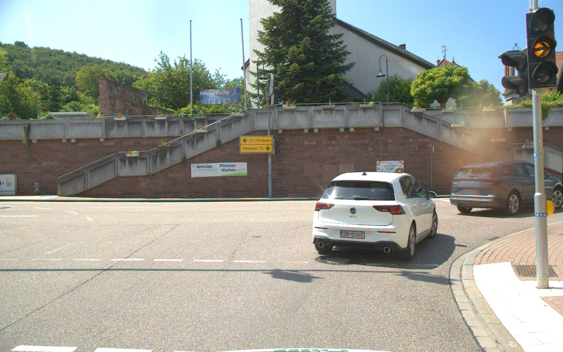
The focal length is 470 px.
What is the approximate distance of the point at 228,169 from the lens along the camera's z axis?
29469mm

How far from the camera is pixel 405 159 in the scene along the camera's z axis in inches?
1167

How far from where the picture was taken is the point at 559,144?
106ft

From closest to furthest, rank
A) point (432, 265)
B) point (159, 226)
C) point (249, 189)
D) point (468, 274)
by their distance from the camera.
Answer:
point (468, 274) → point (432, 265) → point (159, 226) → point (249, 189)

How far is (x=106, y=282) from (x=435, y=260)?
207 inches

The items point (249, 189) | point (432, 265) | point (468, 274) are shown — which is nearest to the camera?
point (468, 274)

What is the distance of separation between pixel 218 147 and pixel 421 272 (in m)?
23.4

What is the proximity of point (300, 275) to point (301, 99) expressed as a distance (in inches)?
1145

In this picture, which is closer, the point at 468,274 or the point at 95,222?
the point at 468,274

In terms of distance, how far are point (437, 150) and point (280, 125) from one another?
9989 mm

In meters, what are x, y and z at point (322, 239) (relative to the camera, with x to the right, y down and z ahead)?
(0.61, 1.06, 8.01)

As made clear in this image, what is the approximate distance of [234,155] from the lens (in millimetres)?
29237

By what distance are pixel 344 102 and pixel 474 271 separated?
91.8ft

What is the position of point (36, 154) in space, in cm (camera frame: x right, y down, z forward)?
(-1687, -119, 3201)

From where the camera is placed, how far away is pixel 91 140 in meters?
32.2

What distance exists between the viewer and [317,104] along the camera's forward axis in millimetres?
34545

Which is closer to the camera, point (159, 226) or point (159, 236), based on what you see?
point (159, 236)

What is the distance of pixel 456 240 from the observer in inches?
397

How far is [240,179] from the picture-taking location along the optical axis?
96.8ft

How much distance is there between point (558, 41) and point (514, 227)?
7198 mm

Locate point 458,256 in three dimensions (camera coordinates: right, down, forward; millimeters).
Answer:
(3069, 1419, 8438)

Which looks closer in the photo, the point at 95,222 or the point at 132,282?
the point at 132,282

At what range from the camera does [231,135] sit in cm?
2940
